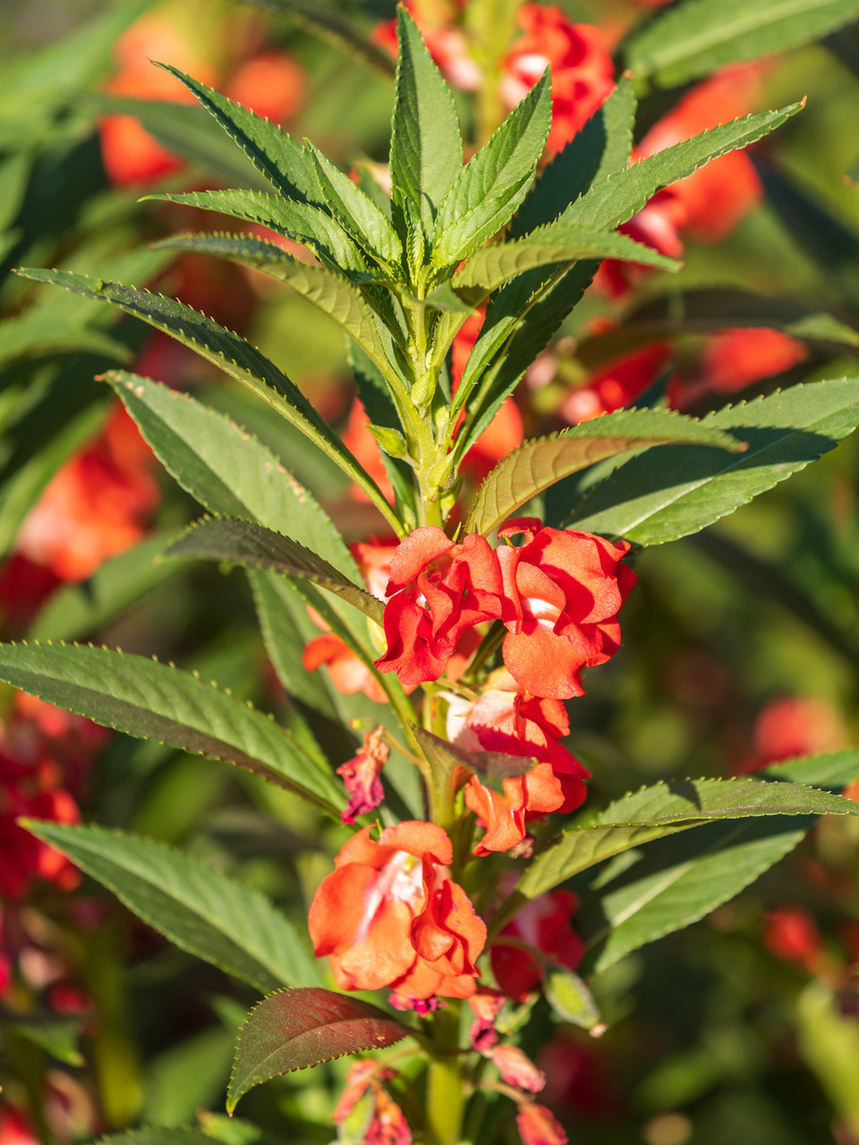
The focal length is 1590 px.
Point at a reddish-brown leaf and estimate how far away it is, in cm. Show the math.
Position in the image: (305, 1035)
Edge pixels: (236, 1055), (392, 1017)
Apparent span = √((392 - 236)² + (1055 - 1017)²) = 161 px
Physical span ≈ 3.5 cm
Distance from the camera = focal length · physical span / apparent span = 1590 · 3.5 / 161 = 34.6 cm
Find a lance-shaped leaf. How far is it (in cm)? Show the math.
Position in the image: (228, 360)
Edge pixels: (21, 268), (396, 522)
Apparent span = √((396 - 21)² + (522 - 268)²) = 453 px
Physical span ≈ 9.3 cm
Distance from the camera = focal length · physical span / apparent span = 1590 · 9.3 / 453 = 32.6 cm
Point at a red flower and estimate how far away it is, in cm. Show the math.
Position in the image: (516, 737)
Edge pixels: (503, 671), (522, 841)
Apparent span = √((522 - 503)² + (841 - 671)²) = 171 px
Physical span ≈ 3.7 cm
Distance from the camera = focal length · physical span / apparent span = 1590 · 3.7 / 171 = 34.4 cm
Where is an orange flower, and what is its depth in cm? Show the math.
Position in the image: (397, 916)
Edge pixels: (352, 838), (446, 996)
Apparent span = √((446 - 352)² + (996 - 838)²) = 184 px
Physical span ≈ 4.0 cm
Distance from the camera = focal length · physical span / apparent span = 1590 · 4.0 / 184 = 34.6 cm
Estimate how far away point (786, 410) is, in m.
0.359
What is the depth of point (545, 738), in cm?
34.4
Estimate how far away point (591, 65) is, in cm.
49.2
